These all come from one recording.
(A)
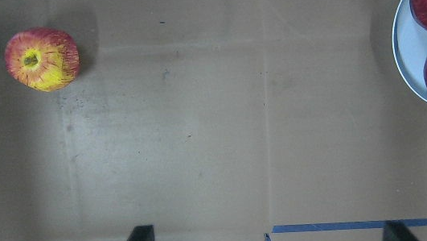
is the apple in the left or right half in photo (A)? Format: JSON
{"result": "left"}
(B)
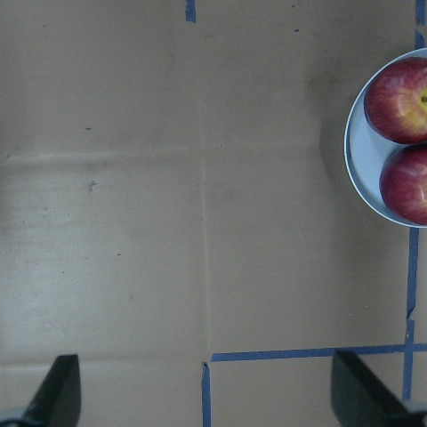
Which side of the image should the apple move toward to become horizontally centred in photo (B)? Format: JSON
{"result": "left"}
